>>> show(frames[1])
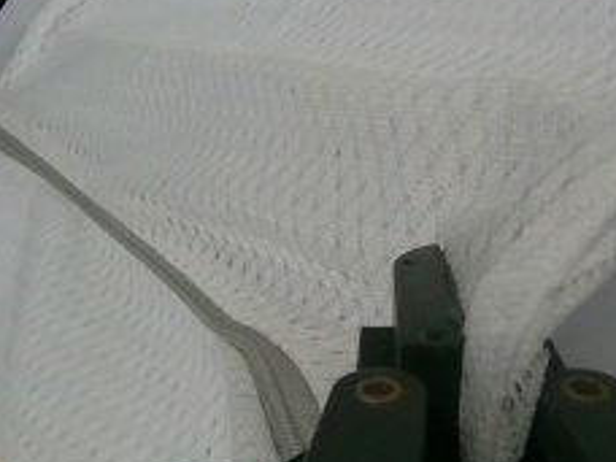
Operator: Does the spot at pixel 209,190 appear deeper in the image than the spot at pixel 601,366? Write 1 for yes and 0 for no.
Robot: 1
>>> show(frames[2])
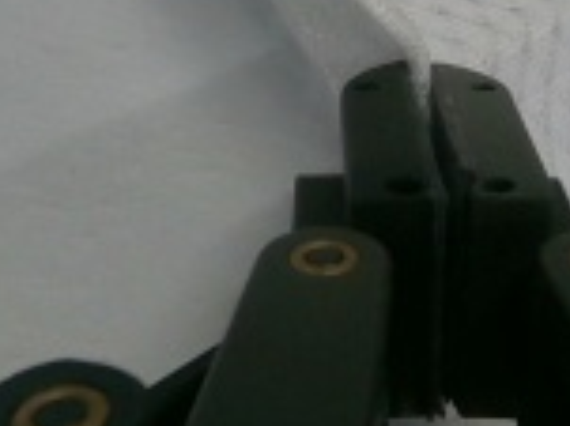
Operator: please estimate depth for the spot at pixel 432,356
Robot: 89 mm.
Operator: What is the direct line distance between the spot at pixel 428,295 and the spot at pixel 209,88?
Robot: 48 mm.
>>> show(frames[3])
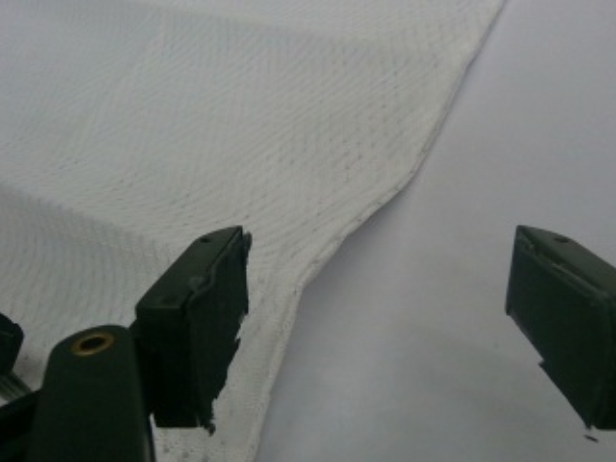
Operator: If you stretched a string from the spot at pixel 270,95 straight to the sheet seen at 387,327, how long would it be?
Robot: 146 mm.
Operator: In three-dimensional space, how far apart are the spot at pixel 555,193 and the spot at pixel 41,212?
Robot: 248 mm.
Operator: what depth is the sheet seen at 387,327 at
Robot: 160 mm.
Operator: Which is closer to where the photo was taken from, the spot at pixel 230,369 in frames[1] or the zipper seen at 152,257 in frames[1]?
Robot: The spot at pixel 230,369 in frames[1].
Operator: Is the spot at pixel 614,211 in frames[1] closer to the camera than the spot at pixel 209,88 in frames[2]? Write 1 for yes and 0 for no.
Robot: 1
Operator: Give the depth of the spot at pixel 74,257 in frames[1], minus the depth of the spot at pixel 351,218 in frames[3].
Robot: 77 mm.
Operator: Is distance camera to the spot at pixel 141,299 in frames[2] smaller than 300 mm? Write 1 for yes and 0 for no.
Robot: 1
